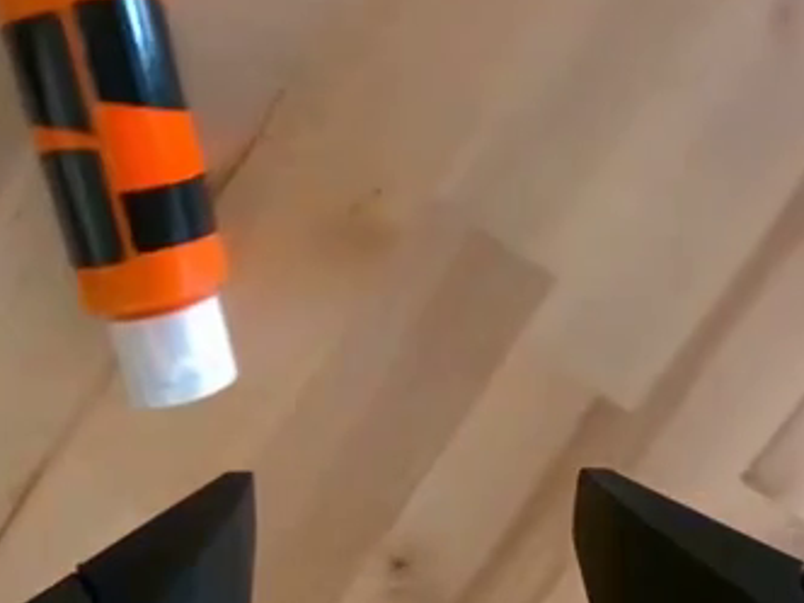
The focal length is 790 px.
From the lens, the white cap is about 0.18 m away.
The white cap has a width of 0.03 m.
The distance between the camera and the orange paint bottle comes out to 0.16 m.
